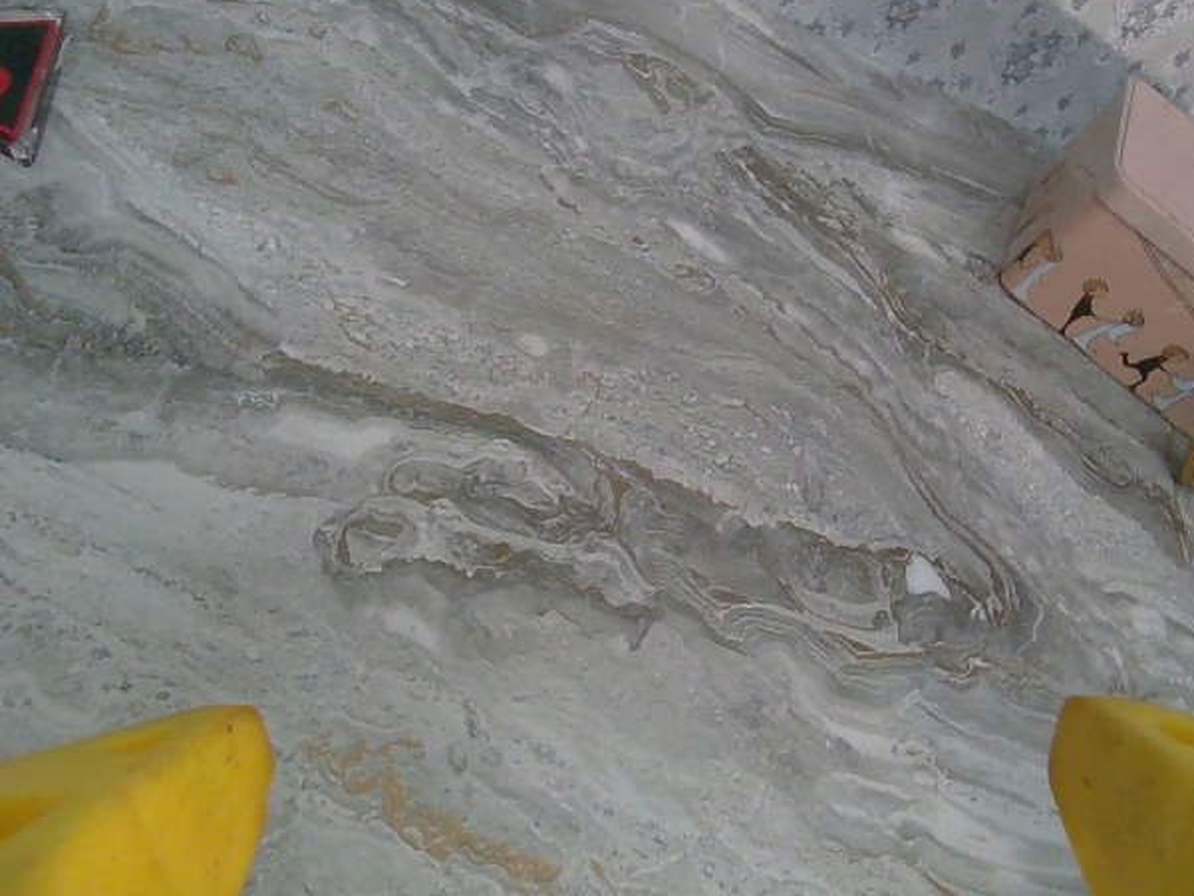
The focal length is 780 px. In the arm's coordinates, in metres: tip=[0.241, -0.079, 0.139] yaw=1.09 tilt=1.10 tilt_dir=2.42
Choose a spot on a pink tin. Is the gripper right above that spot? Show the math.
Pink tin: pixel (1141, 247)
Going straight down, the gripper lands at: (434, 864)
Gap right in the image ≈ 0.313 m
Gap up in the image ≈ 0.301 m
Image right, in the arm's axes = (cos(yaw), sin(yaw)) = (cos(1.09), sin(1.09)) = (0.462, 0.887)
Image up, in the arm's axes = (-sin(yaw), cos(yaw)) = (-0.887, 0.462)
Move = gap right × image right + gap up × image up = 0.313 × (0.462, 0.887) + 0.301 × (-0.887, 0.462) = (-0.122, 0.417) m
Goal = tip + move = (0.241, -0.079) + (-0.122, 0.417) = (0.119, 0.338) m
Length of the move = √((-0.122)² + 0.417²) = 0.434 m
Lined up (within 0.02 m)? 0.434 ≥ 0.02, so no
